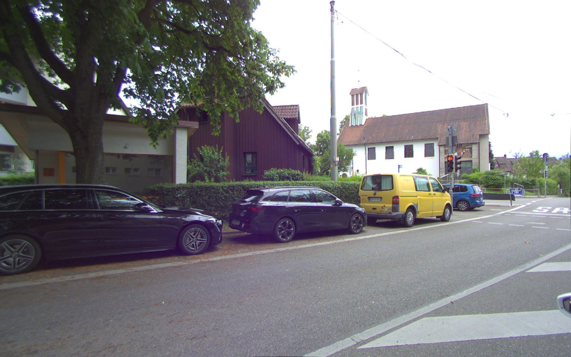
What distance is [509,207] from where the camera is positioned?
57.5 ft

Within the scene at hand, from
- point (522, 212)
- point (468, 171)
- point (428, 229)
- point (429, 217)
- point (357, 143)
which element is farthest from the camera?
point (357, 143)

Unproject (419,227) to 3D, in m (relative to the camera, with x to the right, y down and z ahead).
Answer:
(4.49, 1.54, 10.00)

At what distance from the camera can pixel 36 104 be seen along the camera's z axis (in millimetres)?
7158

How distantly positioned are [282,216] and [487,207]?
15.9 metres

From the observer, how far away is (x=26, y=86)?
7059 mm

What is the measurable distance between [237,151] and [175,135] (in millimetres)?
5088

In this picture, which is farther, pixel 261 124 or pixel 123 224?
pixel 261 124

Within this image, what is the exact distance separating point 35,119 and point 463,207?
2137cm

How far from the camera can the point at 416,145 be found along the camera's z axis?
50.6 metres

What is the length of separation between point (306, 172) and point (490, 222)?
477 inches

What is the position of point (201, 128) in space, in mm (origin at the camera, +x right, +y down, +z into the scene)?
(-5046, -2917, 17168)

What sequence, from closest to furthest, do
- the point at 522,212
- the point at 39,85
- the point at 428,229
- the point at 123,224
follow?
the point at 123,224 → the point at 39,85 → the point at 428,229 → the point at 522,212

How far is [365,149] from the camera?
55311 millimetres

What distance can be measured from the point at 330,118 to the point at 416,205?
19.2ft

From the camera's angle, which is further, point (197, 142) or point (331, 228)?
point (197, 142)

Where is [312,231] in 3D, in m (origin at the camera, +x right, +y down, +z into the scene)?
(0.78, 1.52, 9.14)

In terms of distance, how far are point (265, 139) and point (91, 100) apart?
35.6ft

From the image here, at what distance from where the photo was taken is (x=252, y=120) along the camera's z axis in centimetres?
1800

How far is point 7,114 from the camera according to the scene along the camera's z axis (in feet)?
34.6

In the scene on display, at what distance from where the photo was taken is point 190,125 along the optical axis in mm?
13823

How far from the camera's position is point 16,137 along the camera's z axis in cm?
1315

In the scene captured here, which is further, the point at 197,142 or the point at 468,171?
the point at 468,171
